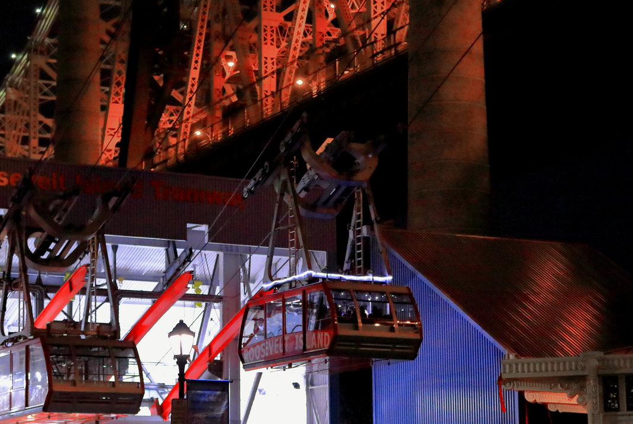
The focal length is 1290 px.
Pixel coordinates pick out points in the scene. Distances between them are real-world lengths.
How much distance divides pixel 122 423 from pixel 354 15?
40643 mm

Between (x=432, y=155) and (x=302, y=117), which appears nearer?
(x=302, y=117)

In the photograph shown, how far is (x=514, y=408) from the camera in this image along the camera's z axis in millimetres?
31699

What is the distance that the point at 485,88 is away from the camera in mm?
52242

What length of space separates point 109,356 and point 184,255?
26.0 ft

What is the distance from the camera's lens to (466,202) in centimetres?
4350

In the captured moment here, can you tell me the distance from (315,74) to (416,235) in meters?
34.6

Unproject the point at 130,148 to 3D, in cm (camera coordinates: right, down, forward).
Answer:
(-859, -291, 5963)

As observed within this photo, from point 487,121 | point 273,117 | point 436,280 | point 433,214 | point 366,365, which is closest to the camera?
point 366,365

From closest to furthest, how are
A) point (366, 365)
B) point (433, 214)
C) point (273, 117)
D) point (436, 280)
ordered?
1. point (366, 365)
2. point (436, 280)
3. point (433, 214)
4. point (273, 117)

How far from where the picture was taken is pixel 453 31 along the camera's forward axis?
45.2 m

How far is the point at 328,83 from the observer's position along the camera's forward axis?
67953 millimetres

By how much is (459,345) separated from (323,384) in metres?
11.1

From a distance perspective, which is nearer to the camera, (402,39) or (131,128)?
(131,128)

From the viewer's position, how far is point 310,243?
45.1 metres

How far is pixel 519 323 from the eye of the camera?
34221 millimetres

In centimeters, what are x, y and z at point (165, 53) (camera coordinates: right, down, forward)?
(-711, -747, 6078)

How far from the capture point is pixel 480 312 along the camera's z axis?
1357 inches

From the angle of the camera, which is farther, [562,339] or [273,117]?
[273,117]

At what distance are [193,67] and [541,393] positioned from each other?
51754 mm

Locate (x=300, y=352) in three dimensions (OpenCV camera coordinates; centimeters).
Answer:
(-35, 313, 2881)

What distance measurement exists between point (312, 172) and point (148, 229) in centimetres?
1258

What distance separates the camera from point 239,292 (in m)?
44.1
